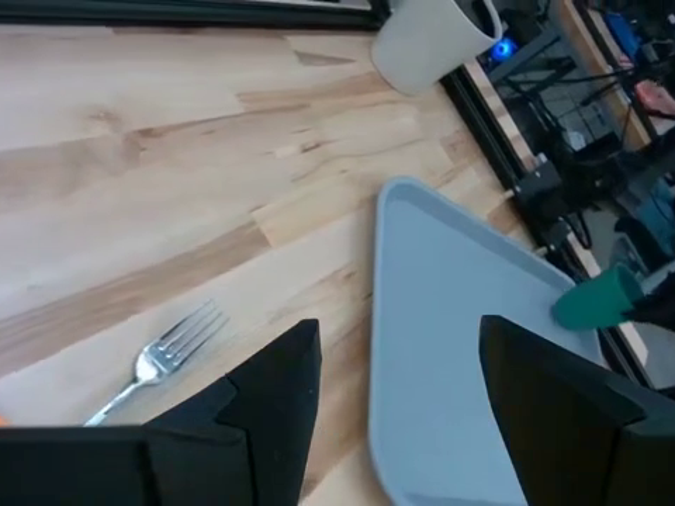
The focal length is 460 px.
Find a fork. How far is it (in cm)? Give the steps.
Pixel: (163, 356)
Edge pixels: (141, 351), (162, 380)
Size in pixels = √((162 - 141)² + (380 - 351)²) = 36 px
Physical size ≈ 2.4 cm
Depth = focal length × physical size / size in pixels = 460 × 2.4 / 36 = 30.7 cm
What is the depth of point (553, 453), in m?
0.074
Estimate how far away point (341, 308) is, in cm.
42.8
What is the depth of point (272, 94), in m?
0.479
